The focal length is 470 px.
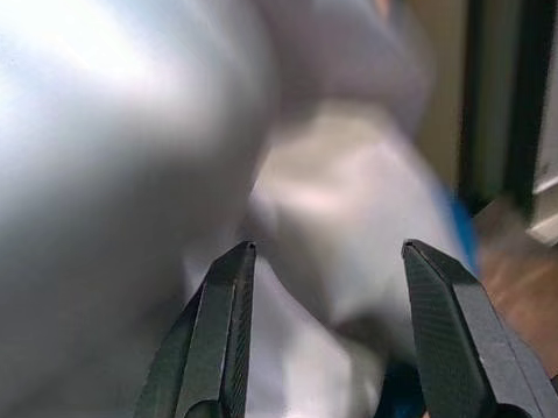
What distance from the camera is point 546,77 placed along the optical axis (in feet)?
2.943

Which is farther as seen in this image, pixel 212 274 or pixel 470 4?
pixel 470 4

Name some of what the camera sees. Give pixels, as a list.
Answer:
- cloth (84, 154)

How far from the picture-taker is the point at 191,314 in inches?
3.30

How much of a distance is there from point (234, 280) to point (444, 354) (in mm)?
41

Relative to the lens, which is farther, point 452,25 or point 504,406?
point 452,25

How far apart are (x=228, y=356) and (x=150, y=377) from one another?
0.013 m

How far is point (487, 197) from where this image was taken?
99.5 centimetres

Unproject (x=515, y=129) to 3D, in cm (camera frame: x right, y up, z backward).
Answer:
(48.5, 16.3, -95.3)

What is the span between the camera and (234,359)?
7.7 centimetres

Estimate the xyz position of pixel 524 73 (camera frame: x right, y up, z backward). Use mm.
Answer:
(482, 266, -907)

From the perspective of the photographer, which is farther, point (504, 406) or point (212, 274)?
point (212, 274)

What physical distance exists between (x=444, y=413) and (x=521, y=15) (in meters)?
0.984

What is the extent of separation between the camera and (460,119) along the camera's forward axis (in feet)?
3.031

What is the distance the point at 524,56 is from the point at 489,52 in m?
0.087

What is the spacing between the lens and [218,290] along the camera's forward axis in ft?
0.284

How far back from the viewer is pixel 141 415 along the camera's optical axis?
7.0 centimetres

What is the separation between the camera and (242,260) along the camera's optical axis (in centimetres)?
9.6
